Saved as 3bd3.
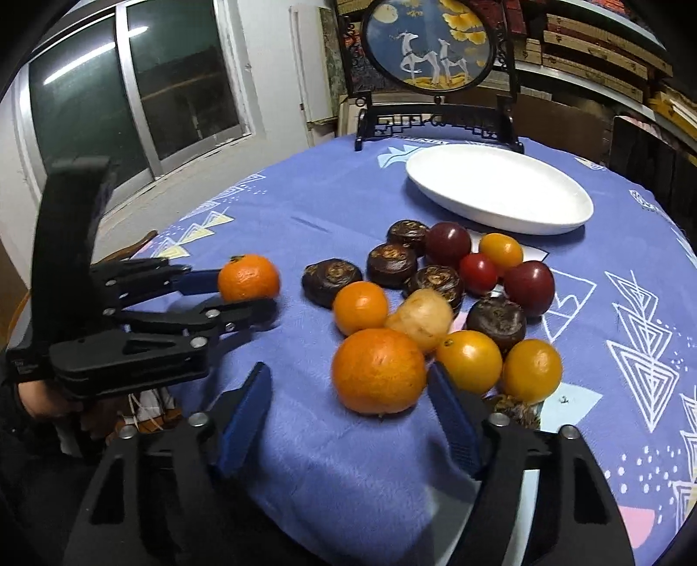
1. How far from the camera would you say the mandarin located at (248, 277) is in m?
About 0.164 meters
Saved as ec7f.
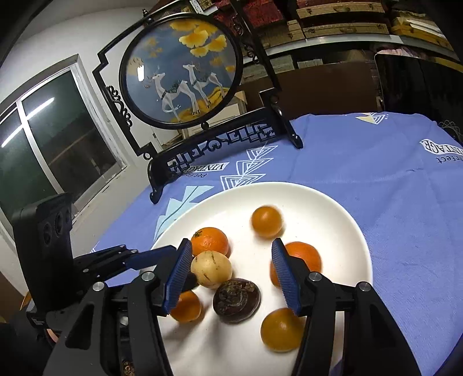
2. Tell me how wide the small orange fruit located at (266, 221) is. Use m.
About 0.034 meters
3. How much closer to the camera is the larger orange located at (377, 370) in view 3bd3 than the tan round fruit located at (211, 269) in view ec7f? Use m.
0.049 meters
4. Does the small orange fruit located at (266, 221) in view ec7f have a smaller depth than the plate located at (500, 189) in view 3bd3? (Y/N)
Y
